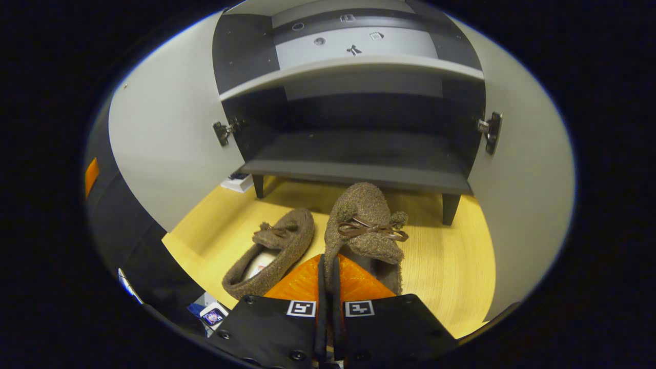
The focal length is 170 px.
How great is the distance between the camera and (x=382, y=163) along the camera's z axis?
0.257 meters

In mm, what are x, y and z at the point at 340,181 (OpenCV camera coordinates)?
(17, -13, 249)

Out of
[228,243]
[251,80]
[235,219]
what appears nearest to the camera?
[251,80]

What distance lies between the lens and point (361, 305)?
0.198 ft

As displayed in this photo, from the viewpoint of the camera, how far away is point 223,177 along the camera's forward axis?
0.286m

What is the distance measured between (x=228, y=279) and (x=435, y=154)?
412 millimetres

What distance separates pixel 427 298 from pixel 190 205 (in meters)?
0.430

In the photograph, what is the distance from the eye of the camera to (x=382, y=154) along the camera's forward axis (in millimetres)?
282

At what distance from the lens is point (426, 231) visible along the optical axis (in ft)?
0.857

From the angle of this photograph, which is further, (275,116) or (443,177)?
(275,116)

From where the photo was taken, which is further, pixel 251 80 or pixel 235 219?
pixel 235 219

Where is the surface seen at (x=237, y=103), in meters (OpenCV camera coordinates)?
(-0.207, -0.217, 0.279)

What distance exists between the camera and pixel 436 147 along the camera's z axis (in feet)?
0.919

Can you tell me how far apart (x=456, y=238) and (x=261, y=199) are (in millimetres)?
461

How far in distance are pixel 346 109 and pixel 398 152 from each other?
0.831ft

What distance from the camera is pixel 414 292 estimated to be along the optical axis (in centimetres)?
17.1

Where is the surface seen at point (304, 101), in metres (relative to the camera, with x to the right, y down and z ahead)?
(-0.077, -0.312, 0.447)

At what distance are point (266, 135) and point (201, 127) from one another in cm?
19.3

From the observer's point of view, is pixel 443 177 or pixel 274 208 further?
pixel 274 208

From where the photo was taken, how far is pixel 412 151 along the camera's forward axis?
0.278 metres

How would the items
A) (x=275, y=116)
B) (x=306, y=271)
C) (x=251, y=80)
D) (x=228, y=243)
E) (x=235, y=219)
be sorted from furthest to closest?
(x=275, y=116) > (x=235, y=219) > (x=228, y=243) > (x=251, y=80) > (x=306, y=271)

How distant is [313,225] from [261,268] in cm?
12.0

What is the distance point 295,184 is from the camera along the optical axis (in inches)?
17.22
